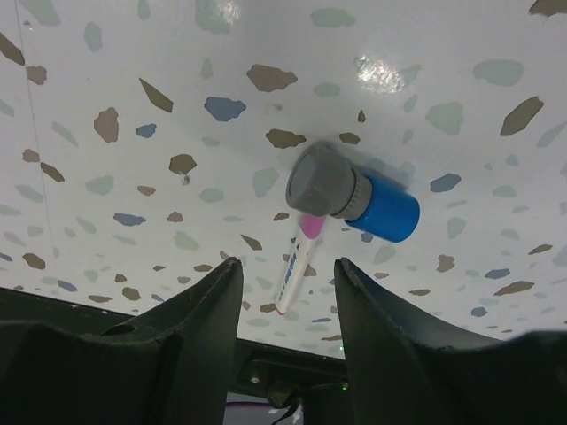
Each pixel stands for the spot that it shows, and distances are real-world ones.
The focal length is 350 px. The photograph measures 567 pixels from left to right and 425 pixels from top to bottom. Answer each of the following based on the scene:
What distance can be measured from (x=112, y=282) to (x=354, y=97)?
0.224m

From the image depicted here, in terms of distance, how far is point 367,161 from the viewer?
18.0 centimetres

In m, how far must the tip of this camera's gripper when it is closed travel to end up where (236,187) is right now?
0.064

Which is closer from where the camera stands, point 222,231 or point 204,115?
point 204,115

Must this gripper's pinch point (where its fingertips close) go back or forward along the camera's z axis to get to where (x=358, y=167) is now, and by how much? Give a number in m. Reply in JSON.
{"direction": "forward", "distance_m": 0.033}

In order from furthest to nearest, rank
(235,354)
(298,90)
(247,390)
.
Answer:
(247,390) > (235,354) > (298,90)

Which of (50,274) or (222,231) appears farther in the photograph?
(50,274)

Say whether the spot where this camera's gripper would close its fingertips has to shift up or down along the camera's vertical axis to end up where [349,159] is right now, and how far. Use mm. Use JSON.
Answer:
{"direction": "up", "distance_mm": 48}

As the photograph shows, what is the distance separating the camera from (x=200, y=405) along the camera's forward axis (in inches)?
3.11

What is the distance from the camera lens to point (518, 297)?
0.263 meters

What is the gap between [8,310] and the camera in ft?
0.970

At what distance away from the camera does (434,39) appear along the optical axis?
0.137 metres

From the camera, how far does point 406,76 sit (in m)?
0.148

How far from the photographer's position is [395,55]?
0.465ft

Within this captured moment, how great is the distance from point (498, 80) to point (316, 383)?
1.020ft

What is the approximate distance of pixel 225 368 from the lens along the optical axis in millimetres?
107

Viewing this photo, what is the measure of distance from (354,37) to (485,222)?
0.450 feet

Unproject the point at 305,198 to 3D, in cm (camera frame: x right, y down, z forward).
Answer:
(0.7, -0.9, 15.9)

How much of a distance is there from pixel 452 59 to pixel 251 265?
170 mm

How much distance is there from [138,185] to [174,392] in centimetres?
15.8

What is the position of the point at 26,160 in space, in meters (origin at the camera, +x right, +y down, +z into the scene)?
(-0.143, -0.031, 0.187)

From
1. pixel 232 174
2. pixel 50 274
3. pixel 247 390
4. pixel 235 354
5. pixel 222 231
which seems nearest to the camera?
pixel 232 174

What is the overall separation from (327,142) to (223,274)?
89mm

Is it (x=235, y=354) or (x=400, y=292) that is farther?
(x=235, y=354)

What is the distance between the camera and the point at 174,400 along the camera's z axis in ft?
0.205

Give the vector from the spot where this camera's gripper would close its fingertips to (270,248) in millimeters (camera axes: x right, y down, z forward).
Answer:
(-12, 2, 82)

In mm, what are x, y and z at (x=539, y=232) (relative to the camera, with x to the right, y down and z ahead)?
(152, 9, 211)
